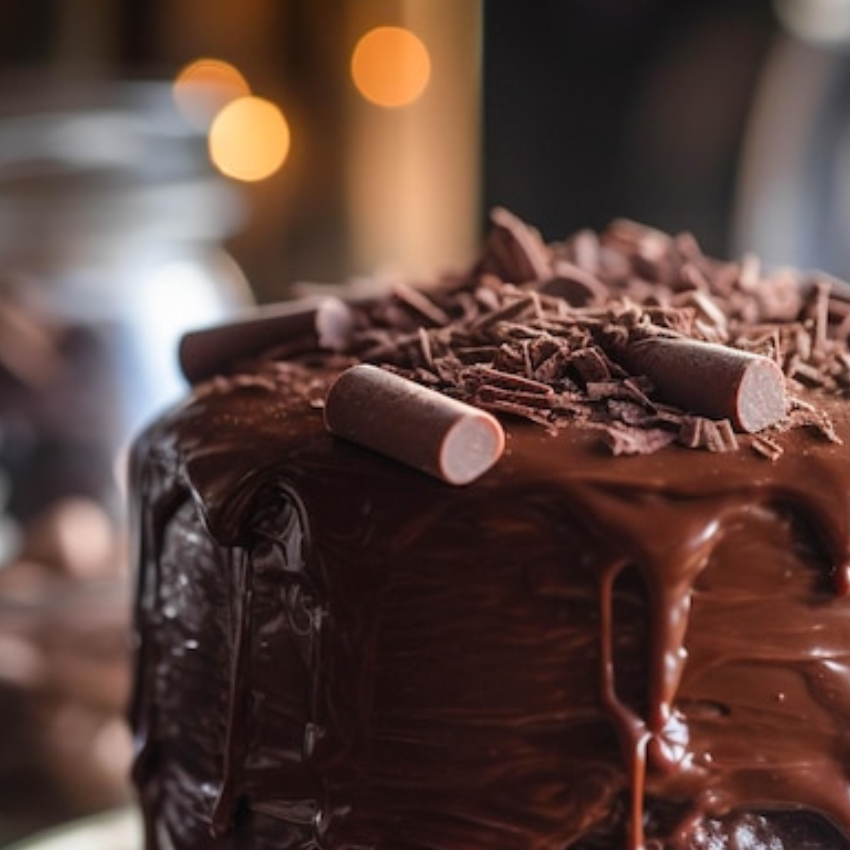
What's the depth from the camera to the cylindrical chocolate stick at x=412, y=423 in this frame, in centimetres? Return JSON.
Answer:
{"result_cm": 47.4}
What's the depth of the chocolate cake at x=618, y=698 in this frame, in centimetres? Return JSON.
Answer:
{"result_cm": 47.6}
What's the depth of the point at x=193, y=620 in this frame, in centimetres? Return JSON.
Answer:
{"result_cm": 52.2}
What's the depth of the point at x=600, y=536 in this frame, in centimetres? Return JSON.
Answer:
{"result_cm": 47.1}
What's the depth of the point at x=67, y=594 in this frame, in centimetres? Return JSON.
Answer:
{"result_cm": 67.9}
